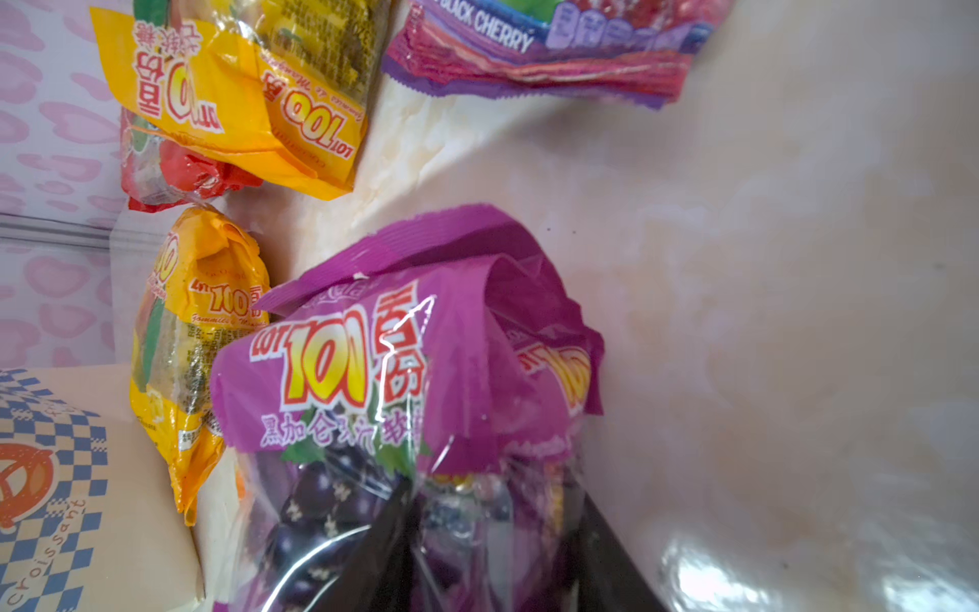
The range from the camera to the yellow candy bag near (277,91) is 15 cm.
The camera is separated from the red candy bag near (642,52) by 10 cm.
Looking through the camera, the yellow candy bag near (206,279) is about 20 cm away.
